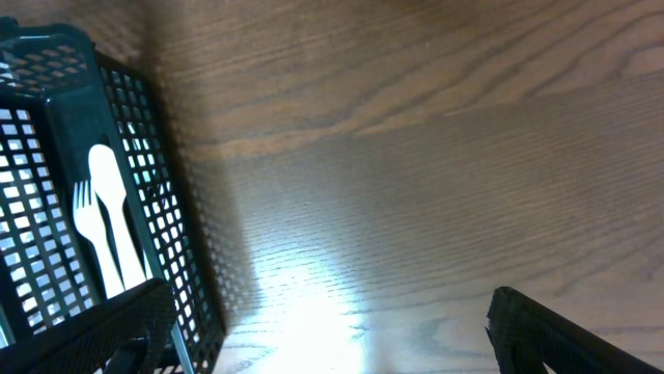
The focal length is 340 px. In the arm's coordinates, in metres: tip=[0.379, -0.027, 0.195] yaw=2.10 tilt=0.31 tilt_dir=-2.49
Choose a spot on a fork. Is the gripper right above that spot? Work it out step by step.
Fork: at (88, 221)
Spot straight below the gripper: (339, 197)
Error right in the picture ≈ -0.227 m
Error up in the picture ≈ -0.025 m
Picture right, in the arm's axes = (cos(yaw), sin(yaw)) = (cos(2.10), sin(2.10)) = (-0.505, 0.863)
Picture up, in the arm's axes = (-sin(yaw), cos(yaw)) = (-0.863, -0.505)
Move = error right · picture right + error up · picture up = -0.227 · (-0.505, 0.863) + (-0.025) · (-0.863, -0.505) = (0.136, -0.183) m
Target = tip + move = (0.379, -0.027) + (0.136, -0.183) = (0.515, -0.210) m
Distance to move = √(0.136² + (-0.183)²) = 0.228 m
Lined up (within 0.02 m)? 0.228 ≥ 0.02, so no
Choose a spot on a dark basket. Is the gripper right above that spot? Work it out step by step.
Dark basket: at (79, 102)
Spot straight below the gripper: (339, 197)
Error right in the picture ≈ -0.231 m
Error up in the picture ≈ 0.083 m
Picture right, in the arm's axes = (cos(yaw), sin(yaw)) = (cos(2.10), sin(2.10)) = (-0.505, 0.863)
Picture up, in the arm's axes = (-sin(yaw), cos(yaw)) = (-0.863, -0.505)
Move = error right · picture right + error up · picture up = -0.231 · (-0.505, 0.863) + 0.083 · (-0.863, -0.505) = (0.045, -0.241) m
Target = tip + move = (0.379, -0.027) + (0.045, -0.241) = (0.424, -0.268) m
Distance to move = √(0.045² + (-0.241)²) = 0.245 m
Lined up (within 0.02 m)? 0.245 ≥ 0.02, so no
